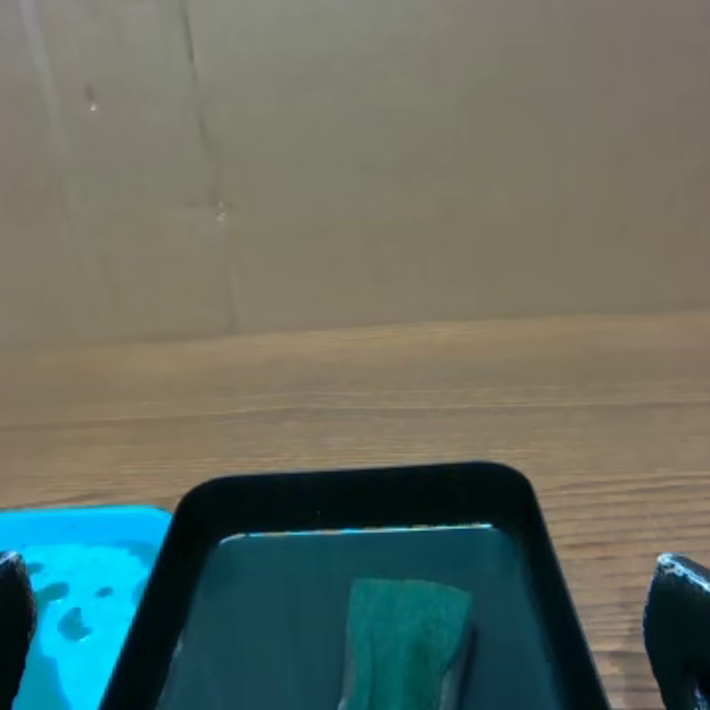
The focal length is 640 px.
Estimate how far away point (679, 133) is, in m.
0.55
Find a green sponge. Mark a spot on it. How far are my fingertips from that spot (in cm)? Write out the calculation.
Where the fingertips would meet: pixel (334, 587), depth ≈ 9.5 cm
Green sponge: pixel (409, 624), depth ≈ 28.5 cm
Forward = object depth - fingertip depth = 28.5 - 9.5 = 19.0 cm
Right of the fingertips ≈ 3.3 cm
Down from the fingertips ≈ 8.7 cm
Straight-line distance = √(forward² + right² + down²) = √(19.0² + 3.3² + 8.7²) = 21.2 cm
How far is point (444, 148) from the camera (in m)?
0.57
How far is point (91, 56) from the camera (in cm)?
55.7
